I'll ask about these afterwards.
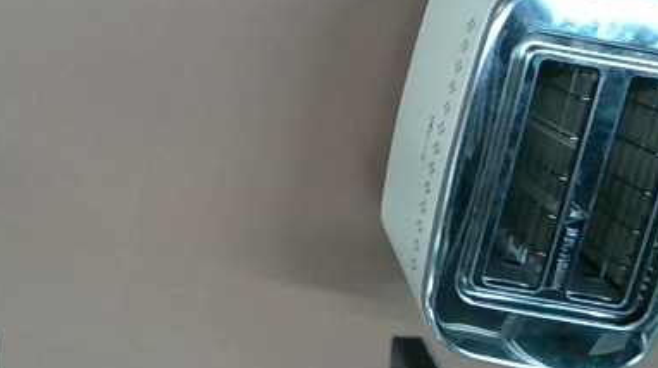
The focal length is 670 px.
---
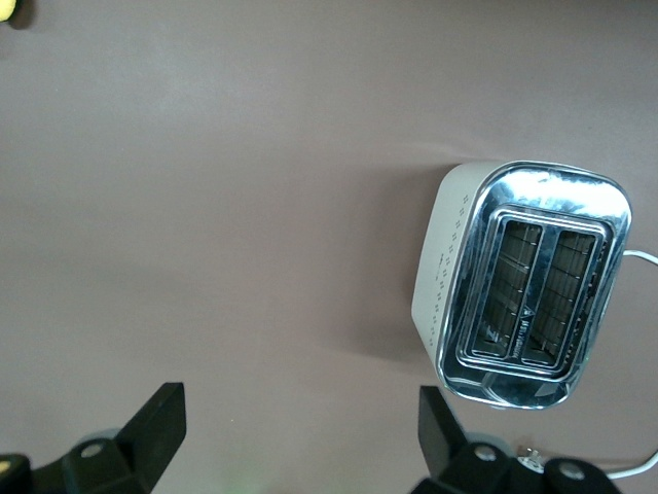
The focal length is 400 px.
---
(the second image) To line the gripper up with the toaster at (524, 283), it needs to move 20 centimeters right.
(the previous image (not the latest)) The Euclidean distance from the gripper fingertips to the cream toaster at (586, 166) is 31 centimeters.
